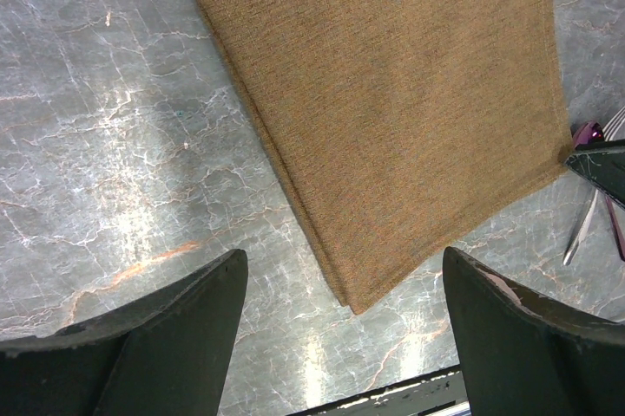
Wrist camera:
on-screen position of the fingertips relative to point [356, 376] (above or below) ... above
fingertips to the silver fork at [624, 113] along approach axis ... 22 cm
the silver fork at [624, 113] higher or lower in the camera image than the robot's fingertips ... higher
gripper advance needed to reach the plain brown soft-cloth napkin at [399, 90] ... 15 cm
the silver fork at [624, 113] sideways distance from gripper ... right: 27 cm
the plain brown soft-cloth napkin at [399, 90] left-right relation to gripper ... right
